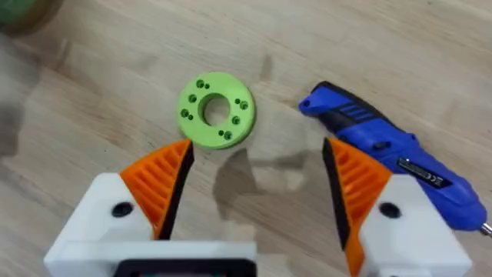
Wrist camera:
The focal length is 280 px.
the lime-green disc at (214,85) width	8.9 cm.
